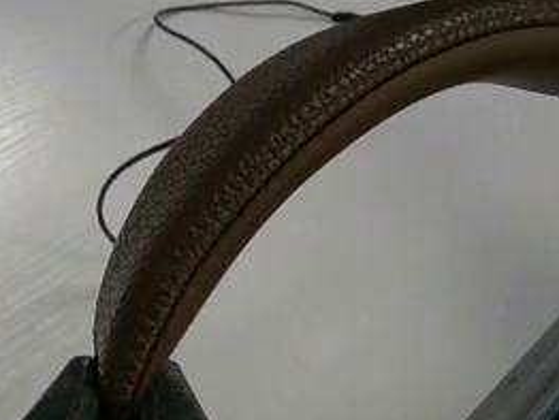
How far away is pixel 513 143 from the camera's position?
0.63 meters

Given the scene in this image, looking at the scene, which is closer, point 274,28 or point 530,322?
point 274,28

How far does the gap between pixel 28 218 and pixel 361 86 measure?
0.992ft

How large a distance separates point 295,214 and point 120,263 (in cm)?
36.5

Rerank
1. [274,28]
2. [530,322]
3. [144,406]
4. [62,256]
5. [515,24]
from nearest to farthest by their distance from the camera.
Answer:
[144,406] < [515,24] < [62,256] < [274,28] < [530,322]

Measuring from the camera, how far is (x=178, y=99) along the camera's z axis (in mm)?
473

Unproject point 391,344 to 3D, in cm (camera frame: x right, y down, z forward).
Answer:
(6.5, 8.0, 50.1)

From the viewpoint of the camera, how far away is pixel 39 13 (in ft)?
1.45

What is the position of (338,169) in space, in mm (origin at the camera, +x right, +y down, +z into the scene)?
(34, -24, 524)

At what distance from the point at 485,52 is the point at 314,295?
1.156 ft

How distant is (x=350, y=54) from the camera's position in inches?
5.10

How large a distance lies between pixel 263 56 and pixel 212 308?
0.550ft

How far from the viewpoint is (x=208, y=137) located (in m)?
0.13

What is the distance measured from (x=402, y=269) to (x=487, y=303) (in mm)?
71

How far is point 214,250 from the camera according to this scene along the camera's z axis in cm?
12.0

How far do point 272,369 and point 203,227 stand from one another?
1.106 ft

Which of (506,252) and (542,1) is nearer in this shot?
(542,1)

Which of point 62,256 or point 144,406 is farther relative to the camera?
point 62,256

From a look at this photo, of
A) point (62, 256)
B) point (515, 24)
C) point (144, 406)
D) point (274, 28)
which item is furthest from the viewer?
point (274, 28)

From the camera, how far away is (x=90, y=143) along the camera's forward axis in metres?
0.43

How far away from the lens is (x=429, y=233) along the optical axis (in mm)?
550

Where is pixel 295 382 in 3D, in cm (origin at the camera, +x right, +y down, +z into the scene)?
(0.8, 9.4, 45.3)

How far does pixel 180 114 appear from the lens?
471mm
